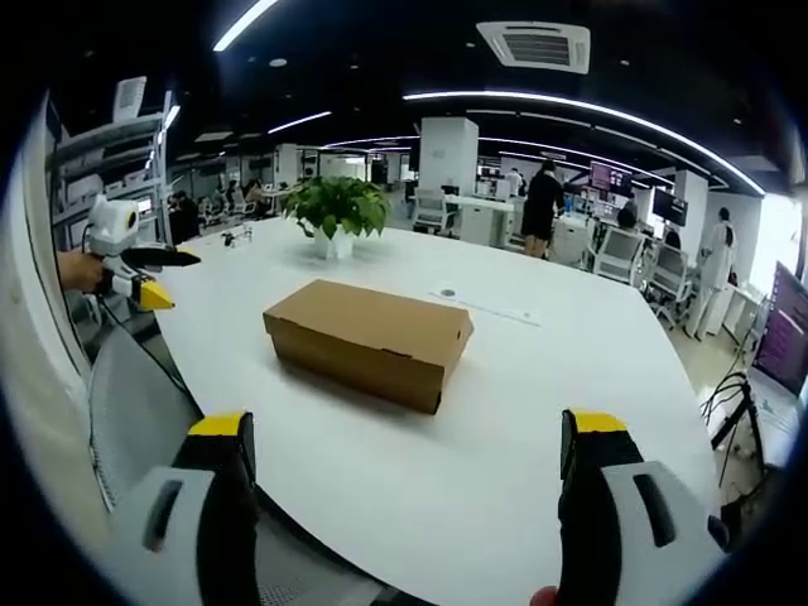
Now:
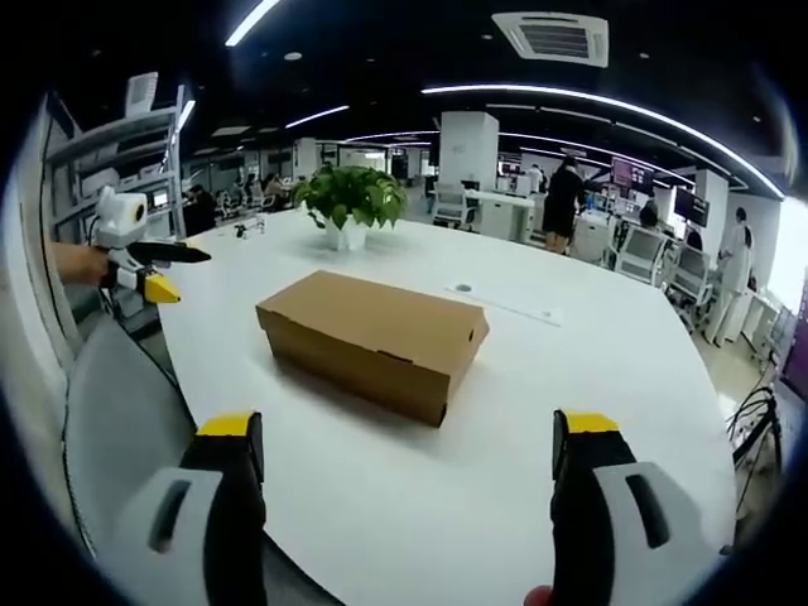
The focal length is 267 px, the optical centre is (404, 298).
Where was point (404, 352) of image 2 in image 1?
[404, 349]
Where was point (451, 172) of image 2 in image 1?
[431, 177]
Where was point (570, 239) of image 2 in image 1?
[548, 241]
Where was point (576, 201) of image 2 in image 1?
[554, 205]
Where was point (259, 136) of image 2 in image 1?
[241, 142]
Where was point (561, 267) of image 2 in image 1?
[541, 271]
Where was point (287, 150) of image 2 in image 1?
[268, 156]
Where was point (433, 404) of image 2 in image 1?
[429, 394]
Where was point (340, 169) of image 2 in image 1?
[328, 181]
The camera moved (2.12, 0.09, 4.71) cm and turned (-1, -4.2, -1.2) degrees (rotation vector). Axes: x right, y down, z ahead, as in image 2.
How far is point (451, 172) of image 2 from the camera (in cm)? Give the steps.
Same point in image 1: (431, 177)
Lens distortion: too large to triangulate
Estimated depth ≈ 521.7 cm
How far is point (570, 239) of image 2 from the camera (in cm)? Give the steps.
Same point in image 1: (548, 241)
Lens distortion: too large to triangulate
Estimated depth ≈ 242.4 cm
